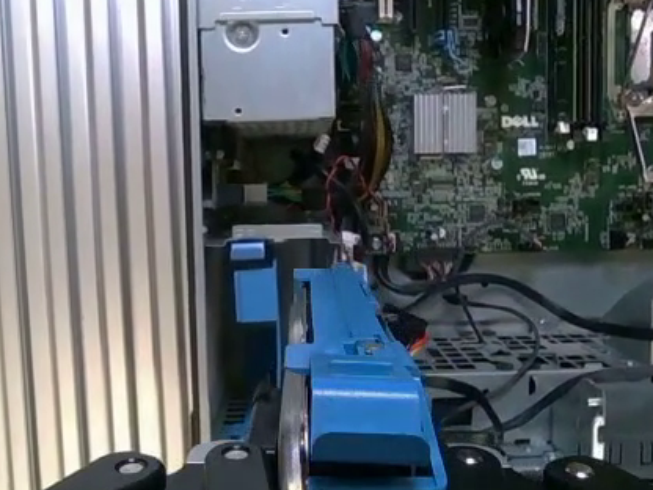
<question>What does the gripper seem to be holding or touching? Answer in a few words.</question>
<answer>a blue plastic bracket or caddy</answer>
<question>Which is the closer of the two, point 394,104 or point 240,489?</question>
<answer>Point 240,489</answer>
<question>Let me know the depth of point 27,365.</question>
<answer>0.475 m</answer>
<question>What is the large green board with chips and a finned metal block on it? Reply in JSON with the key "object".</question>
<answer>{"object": "motherboard"}</answer>
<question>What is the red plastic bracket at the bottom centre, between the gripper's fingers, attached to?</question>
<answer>The plastic bracket there is blue, not red, and it is fitted along a thin metallic part.</answer>
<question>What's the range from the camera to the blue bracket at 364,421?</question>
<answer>0.103 m</answer>
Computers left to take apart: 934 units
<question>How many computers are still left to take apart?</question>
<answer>There are 934 units left to take apart.</answer>
